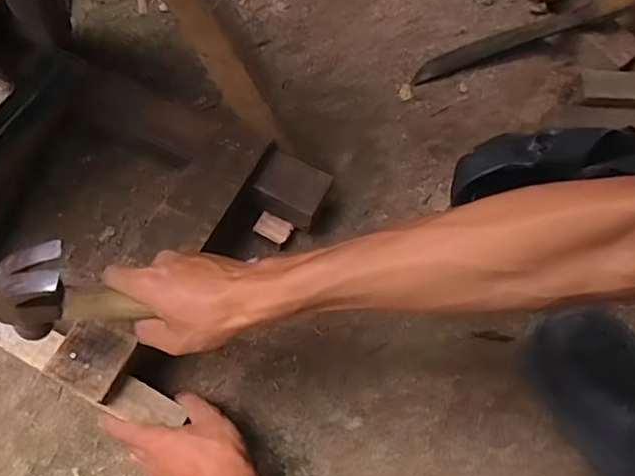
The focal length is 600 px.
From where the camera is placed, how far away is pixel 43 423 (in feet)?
1.877

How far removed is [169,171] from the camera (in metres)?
0.685

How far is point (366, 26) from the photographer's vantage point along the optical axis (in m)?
0.814

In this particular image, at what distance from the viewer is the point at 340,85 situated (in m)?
0.771

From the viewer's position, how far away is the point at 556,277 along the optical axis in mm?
373

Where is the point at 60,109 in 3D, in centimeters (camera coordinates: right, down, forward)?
(-29.6, -14.6, 66.7)

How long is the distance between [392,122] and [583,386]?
37.2cm

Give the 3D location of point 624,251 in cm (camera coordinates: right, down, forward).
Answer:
(17.2, 0.9, 35.6)

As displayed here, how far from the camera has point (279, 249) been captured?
665 mm

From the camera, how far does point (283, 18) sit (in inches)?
31.49

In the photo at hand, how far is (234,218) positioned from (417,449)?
0.313 meters

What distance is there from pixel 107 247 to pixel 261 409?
0.245 meters

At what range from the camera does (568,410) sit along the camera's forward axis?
0.601m

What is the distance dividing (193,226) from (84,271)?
5.80 inches

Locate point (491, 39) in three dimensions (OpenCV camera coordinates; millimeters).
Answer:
(227, -262, 832)

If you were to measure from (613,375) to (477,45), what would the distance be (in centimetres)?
45.4

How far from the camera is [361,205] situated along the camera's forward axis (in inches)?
27.86
